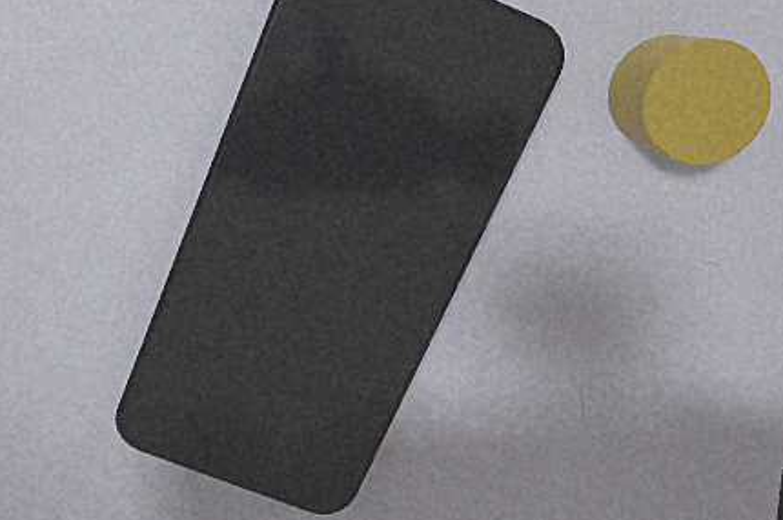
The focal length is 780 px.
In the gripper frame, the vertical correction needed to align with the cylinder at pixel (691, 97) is 5.0 centimetres up.
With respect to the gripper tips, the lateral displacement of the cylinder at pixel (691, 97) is 8.1 centimetres right.
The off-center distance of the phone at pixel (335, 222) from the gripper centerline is 0.2 centimetres left.
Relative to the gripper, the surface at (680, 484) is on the right.
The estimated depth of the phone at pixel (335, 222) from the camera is 21.0 centimetres.
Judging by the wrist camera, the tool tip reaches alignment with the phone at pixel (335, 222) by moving up.
